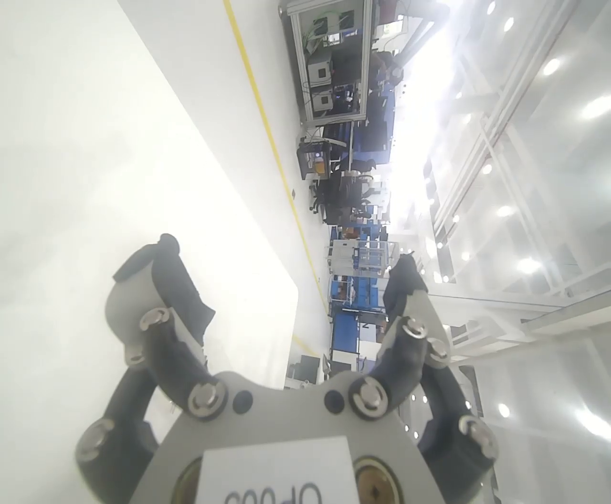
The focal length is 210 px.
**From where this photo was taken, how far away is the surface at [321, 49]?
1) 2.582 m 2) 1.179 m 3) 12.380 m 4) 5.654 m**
1) 2.582 m

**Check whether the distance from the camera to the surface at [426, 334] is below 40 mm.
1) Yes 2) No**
2) No

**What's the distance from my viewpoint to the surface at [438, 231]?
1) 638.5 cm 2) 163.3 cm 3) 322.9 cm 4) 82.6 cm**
1) 638.5 cm

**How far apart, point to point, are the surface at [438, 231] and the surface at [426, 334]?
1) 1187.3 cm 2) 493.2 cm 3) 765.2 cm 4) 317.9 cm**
3) 765.2 cm

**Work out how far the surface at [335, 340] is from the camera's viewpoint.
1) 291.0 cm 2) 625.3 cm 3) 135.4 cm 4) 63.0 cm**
2) 625.3 cm

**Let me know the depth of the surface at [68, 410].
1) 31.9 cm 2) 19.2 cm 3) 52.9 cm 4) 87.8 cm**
2) 19.2 cm

